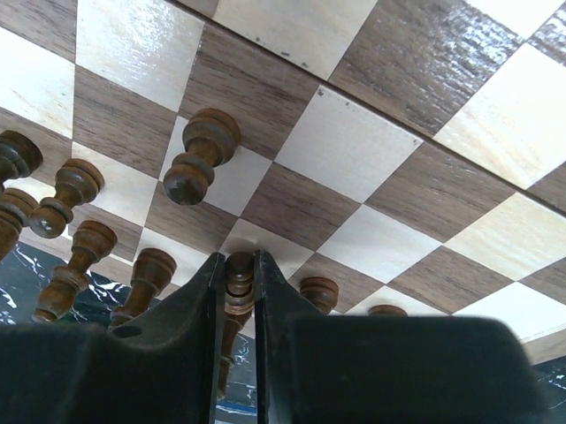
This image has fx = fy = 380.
Q: Taking pixel [24, 386] as the closer one, how much farther is pixel [247, 91]?
A: 7.0 centimeters
Q: Taking pixel [344, 210] as the closer one, how much farther is pixel [133, 299]?
A: 2.2 centimeters
Q: Taking pixel [202, 85] as the closer one, how much farther is pixel [143, 154]?
A: 2.1 centimeters
